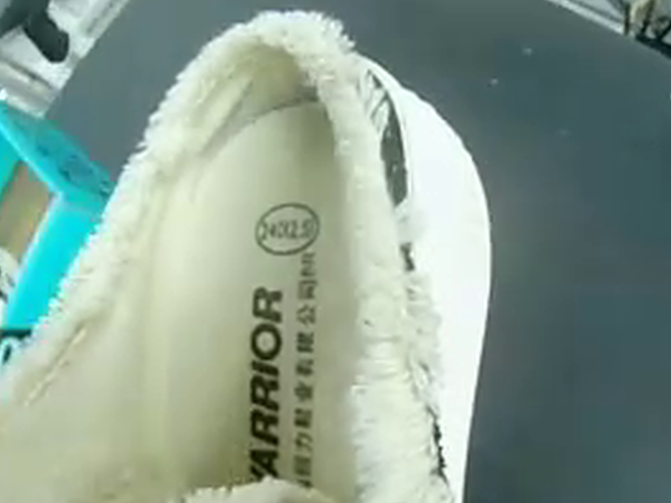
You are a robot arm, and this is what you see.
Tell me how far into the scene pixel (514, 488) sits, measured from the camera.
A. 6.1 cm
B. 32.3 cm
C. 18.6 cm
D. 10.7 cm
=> B
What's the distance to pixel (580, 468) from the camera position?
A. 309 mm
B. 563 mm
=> A
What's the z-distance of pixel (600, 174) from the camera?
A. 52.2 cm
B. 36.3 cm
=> B
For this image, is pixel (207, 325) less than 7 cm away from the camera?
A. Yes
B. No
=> B
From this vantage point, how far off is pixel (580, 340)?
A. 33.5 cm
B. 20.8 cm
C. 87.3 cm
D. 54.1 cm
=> A
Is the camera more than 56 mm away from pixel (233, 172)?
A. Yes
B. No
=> A
